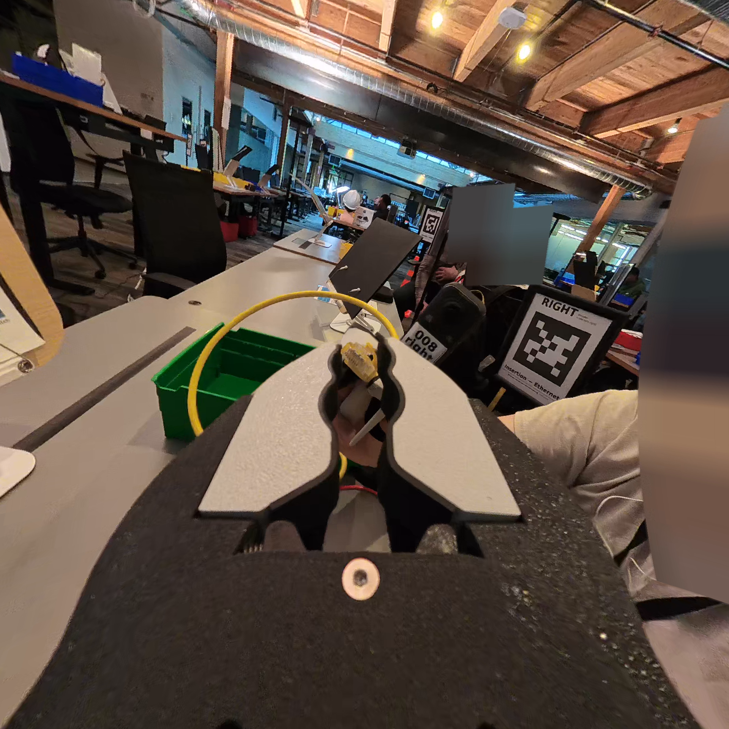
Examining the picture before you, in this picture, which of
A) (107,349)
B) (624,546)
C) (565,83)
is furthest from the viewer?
(565,83)

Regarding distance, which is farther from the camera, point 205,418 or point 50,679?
point 205,418

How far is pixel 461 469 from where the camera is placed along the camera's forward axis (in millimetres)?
72

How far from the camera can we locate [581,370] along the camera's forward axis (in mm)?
748

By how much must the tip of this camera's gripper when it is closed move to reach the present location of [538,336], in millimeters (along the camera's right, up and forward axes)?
(475, 66, 690)

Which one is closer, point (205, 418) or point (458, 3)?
point (205, 418)

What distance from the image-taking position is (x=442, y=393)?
96 mm

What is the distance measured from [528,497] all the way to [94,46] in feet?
27.615

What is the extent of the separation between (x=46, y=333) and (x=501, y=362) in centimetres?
96.9

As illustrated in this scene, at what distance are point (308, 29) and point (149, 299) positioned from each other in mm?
5885

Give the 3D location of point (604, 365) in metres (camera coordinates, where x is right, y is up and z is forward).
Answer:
(1.886, -0.007, 2.406)

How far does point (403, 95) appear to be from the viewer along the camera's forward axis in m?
4.810

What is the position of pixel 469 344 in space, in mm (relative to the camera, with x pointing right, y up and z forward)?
(480, 89, 1399)

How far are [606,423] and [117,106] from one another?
318.8 centimetres

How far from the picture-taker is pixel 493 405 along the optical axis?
1491 millimetres

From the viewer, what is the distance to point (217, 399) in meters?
0.385

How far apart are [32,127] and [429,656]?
10.200 ft

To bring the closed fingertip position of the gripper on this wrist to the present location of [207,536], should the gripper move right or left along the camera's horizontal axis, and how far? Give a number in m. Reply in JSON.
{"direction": "left", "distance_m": 0.029}

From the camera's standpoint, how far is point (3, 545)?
27.8 cm

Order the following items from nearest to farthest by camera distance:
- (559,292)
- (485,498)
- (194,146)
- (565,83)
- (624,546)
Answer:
(485,498)
(624,546)
(559,292)
(565,83)
(194,146)

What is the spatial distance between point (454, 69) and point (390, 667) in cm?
679.9

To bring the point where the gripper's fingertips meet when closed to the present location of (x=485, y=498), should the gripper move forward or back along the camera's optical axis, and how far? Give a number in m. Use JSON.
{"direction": "back", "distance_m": 0.078}

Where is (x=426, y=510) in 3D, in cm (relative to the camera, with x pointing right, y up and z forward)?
(1.3, -3.2, 6.6)

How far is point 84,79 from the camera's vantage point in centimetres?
158.8

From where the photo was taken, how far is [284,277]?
1.401 m

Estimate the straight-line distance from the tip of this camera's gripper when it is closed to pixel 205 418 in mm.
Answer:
343

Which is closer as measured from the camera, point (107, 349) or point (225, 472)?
point (225, 472)
